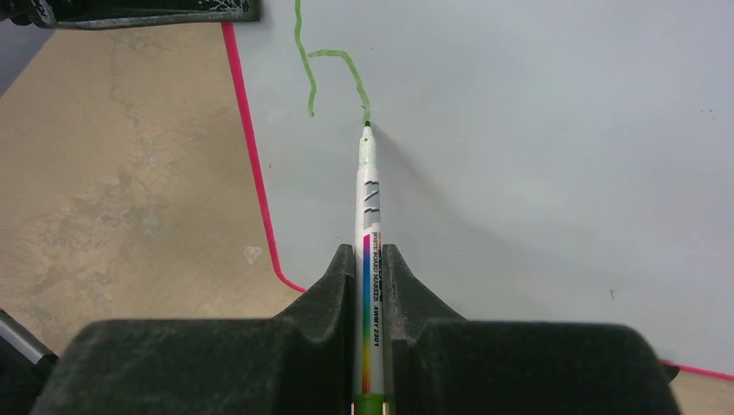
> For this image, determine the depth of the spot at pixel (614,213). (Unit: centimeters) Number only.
20.7
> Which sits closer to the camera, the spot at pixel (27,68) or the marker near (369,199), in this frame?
marker near (369,199)
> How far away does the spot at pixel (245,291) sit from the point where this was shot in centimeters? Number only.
34.0
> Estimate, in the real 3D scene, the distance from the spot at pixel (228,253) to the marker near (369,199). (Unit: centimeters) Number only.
23.4
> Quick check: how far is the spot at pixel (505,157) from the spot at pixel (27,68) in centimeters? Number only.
50.9
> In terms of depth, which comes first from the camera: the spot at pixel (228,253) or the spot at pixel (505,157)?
spot at pixel (505,157)
